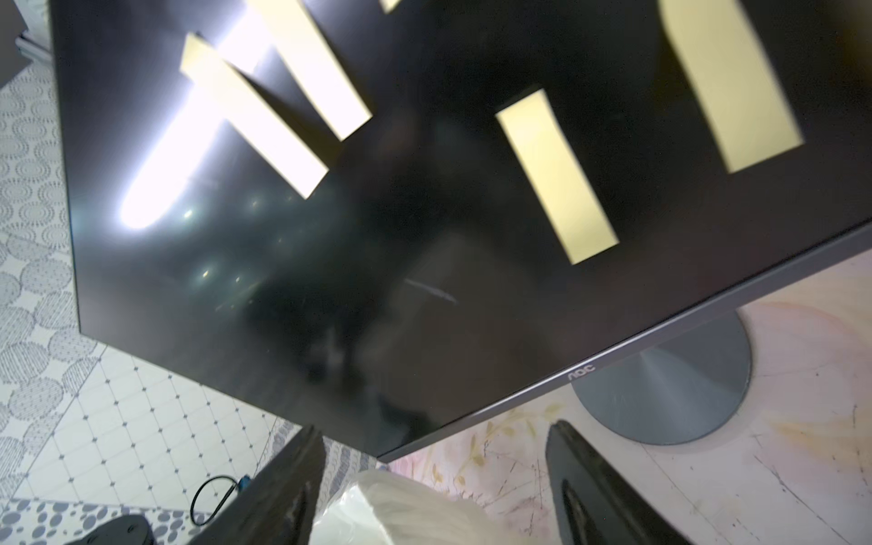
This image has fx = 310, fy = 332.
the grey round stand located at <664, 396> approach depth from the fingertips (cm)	19
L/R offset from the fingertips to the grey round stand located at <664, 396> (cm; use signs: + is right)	26
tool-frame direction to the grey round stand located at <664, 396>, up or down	down
